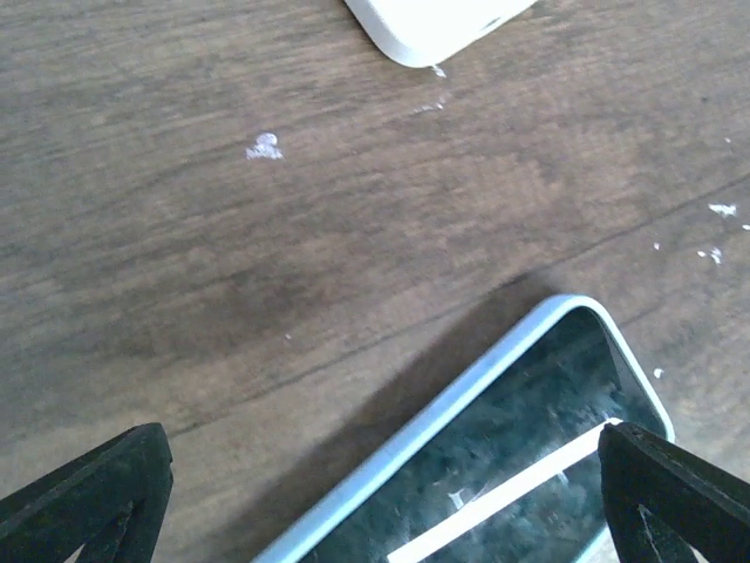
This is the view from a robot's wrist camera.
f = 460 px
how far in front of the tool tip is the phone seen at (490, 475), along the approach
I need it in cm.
3.1
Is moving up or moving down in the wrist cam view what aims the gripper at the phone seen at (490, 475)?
down
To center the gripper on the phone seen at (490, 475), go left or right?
right
